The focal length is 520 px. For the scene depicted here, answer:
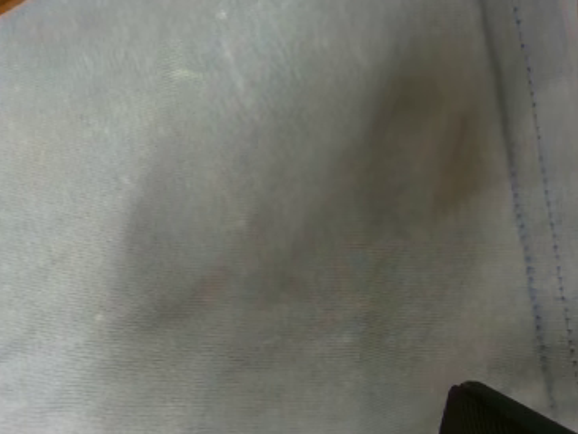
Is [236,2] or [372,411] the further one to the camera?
[372,411]

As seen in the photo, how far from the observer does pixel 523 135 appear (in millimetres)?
135

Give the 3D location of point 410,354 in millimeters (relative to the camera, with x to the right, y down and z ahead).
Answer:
(33, 38, 150)

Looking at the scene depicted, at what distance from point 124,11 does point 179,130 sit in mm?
36

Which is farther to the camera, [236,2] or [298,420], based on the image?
[298,420]

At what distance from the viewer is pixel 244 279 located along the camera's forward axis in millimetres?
150

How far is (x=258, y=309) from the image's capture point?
0.151 metres

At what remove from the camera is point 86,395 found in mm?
164

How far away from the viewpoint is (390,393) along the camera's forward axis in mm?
153

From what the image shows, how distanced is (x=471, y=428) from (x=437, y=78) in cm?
8.1

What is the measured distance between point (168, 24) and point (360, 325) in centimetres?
9.9

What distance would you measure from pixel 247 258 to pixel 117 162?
47 millimetres

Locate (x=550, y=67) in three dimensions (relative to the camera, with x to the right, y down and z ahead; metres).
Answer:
(0.060, -0.035, 0.131)

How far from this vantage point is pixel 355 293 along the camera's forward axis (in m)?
0.148

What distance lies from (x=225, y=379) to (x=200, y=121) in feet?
0.258

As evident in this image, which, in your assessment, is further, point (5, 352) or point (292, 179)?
point (5, 352)

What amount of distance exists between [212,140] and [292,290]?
1.90 inches

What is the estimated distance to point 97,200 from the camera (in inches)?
5.84

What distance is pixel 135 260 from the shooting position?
0.152 meters

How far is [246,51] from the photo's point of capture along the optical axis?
0.136m

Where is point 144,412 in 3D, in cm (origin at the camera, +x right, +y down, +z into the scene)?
(-4.7, 6.4, 16.3)
